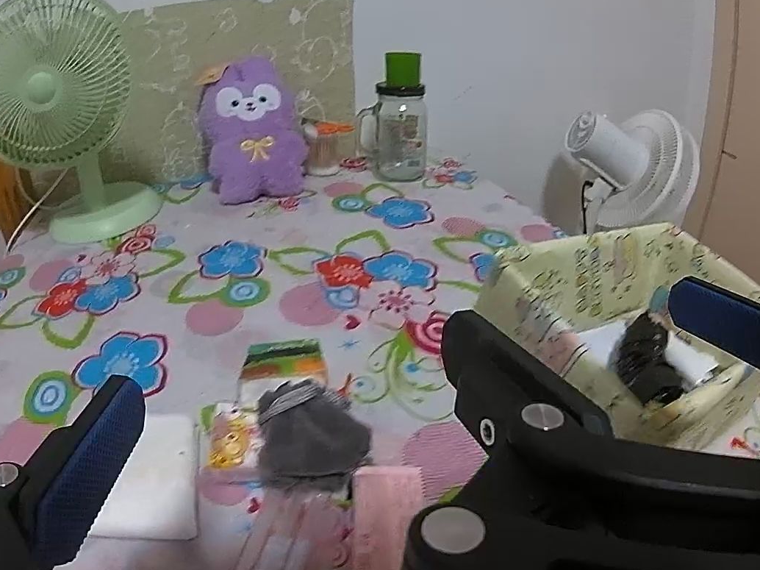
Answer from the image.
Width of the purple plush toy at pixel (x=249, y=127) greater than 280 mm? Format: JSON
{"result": false}
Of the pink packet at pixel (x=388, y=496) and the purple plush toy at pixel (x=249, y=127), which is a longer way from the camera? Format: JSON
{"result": "purple plush toy"}
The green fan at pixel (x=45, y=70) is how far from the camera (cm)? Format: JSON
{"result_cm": 38.4}
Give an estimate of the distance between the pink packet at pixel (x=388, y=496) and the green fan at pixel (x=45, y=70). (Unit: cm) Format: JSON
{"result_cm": 49.2}
